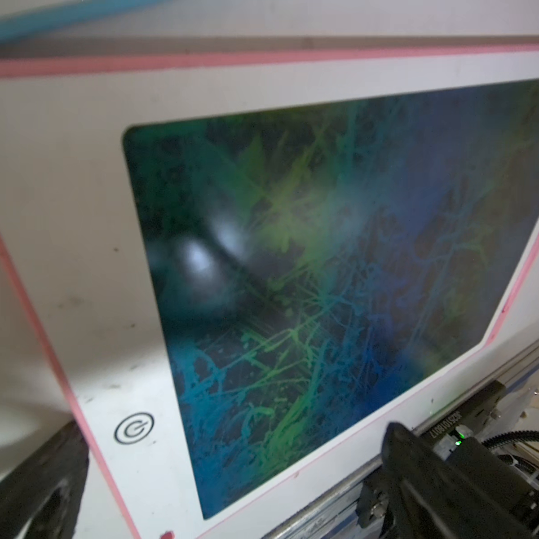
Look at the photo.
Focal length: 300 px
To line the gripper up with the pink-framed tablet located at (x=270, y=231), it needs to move 1.1 centimeters to the right.
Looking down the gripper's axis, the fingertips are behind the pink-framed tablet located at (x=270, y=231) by 2.5 centimeters.
